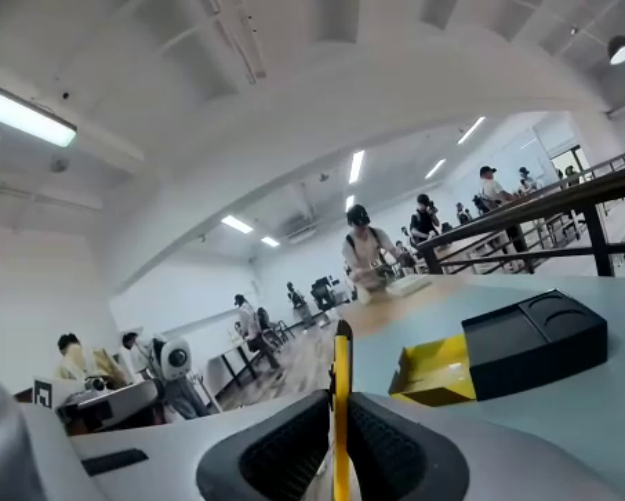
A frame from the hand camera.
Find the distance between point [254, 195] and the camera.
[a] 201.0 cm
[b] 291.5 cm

a

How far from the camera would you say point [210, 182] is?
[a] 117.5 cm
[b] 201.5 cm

b

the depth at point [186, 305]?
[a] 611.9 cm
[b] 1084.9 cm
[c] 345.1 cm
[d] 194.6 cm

c

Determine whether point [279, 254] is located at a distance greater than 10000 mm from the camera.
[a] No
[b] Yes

a

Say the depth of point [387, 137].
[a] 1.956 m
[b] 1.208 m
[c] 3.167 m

a

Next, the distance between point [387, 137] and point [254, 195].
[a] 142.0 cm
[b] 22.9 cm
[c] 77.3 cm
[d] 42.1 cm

a

